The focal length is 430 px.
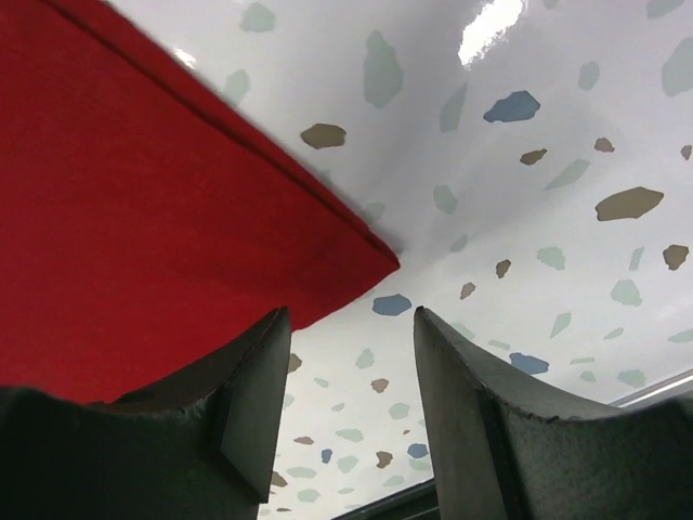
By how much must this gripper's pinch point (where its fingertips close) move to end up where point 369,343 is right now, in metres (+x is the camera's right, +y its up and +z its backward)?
(0.008, -0.017, -0.043)

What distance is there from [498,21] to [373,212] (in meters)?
0.07

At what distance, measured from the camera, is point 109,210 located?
152mm

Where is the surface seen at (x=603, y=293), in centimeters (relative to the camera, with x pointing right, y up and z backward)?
(9.9, -1.1, -16.9)

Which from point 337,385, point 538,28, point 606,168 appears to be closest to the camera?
point 538,28

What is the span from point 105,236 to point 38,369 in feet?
0.34

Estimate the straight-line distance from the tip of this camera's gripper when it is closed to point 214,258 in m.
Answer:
0.06

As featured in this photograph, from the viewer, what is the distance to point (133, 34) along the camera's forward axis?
0.385 ft

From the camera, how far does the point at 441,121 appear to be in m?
0.13

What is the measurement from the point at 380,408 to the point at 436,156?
138 mm

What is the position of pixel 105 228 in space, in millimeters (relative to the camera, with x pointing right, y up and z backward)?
(-93, 14, -157)

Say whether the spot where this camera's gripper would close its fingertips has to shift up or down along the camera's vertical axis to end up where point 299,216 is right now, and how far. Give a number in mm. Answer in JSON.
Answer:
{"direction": "up", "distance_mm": 36}

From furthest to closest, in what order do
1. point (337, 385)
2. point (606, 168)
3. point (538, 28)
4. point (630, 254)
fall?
point (337, 385) > point (630, 254) > point (606, 168) > point (538, 28)

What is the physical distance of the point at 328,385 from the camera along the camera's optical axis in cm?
21.1

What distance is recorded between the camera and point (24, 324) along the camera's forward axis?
0.626 ft

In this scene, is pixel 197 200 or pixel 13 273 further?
pixel 13 273

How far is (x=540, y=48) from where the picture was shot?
0.383 feet

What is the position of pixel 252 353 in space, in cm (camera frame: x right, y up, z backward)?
(-2.4, -2.0, -9.9)

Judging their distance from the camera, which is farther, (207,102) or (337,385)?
(337,385)

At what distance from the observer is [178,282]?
6.75 inches

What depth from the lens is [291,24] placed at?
0.12 metres

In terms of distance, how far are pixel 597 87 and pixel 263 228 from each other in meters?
0.12

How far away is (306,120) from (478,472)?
10.6 centimetres

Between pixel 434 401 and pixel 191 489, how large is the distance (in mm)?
65

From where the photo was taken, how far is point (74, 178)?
0.475 ft

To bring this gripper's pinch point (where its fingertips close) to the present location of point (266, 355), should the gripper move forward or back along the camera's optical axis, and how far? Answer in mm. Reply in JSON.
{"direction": "back", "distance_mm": 41}

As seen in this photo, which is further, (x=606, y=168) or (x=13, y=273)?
(x=13, y=273)
